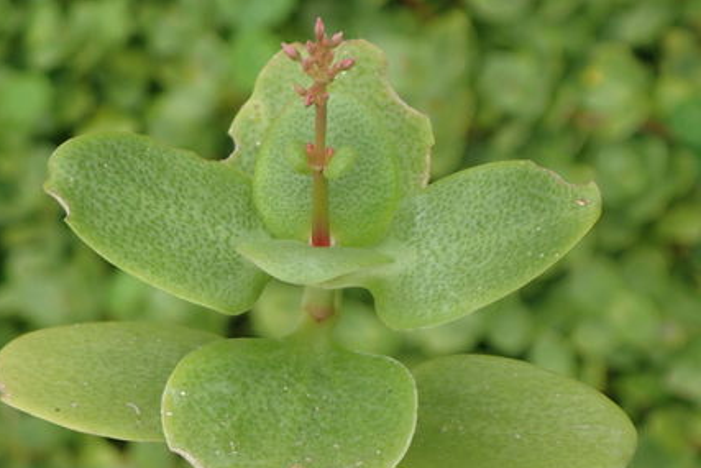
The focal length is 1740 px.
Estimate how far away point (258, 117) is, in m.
0.220
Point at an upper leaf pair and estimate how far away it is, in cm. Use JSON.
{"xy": [366, 204], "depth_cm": 21.0}
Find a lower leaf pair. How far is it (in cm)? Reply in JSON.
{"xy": [317, 411], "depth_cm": 20.1}
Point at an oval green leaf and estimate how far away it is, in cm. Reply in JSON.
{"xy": [288, 421], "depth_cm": 19.9}
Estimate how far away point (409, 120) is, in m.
0.220
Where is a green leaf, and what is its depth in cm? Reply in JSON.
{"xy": [476, 240], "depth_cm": 20.5}
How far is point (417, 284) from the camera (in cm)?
20.6
